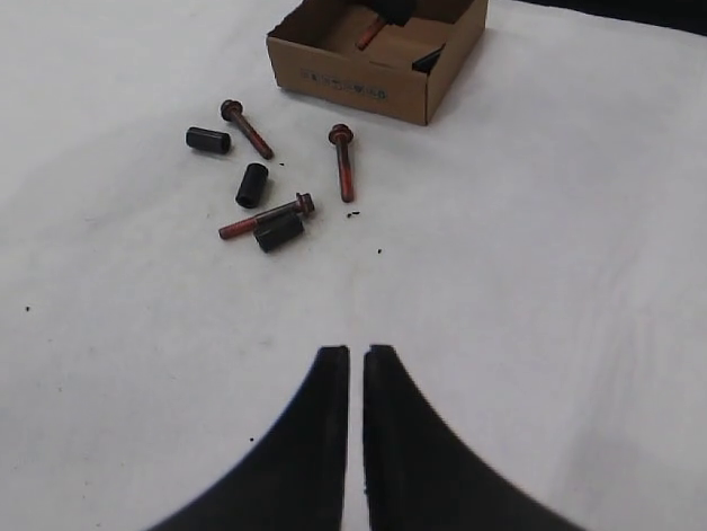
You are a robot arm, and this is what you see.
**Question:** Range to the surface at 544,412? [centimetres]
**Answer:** Its depth is about 31.4 centimetres.

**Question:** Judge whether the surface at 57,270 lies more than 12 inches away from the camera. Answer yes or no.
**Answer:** yes

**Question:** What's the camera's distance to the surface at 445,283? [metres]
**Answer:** Roughly 0.366 metres from the viewpoint.

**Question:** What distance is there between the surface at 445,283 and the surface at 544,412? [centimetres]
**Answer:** It comes to 9.9 centimetres.

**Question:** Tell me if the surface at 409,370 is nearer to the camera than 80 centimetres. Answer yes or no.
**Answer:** yes

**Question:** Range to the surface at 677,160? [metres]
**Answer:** About 0.400 metres from the camera.

